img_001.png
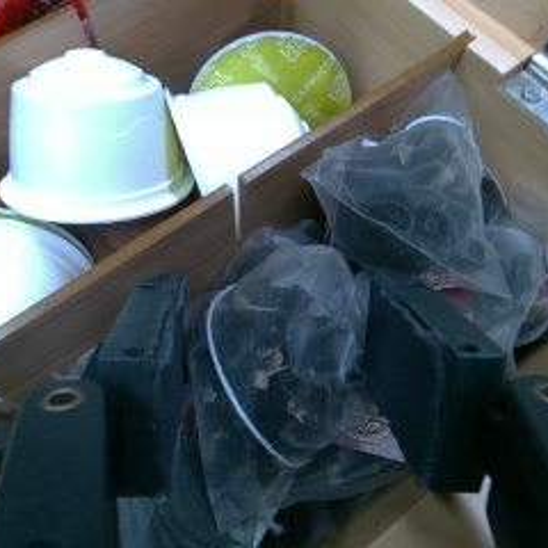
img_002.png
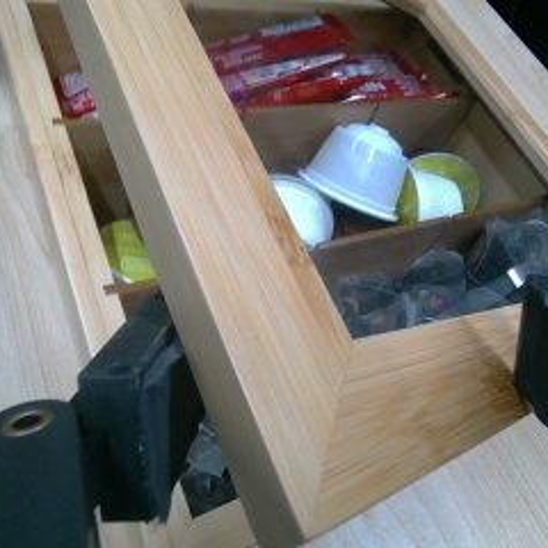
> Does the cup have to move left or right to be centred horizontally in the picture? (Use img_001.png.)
Right
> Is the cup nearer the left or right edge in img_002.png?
Right
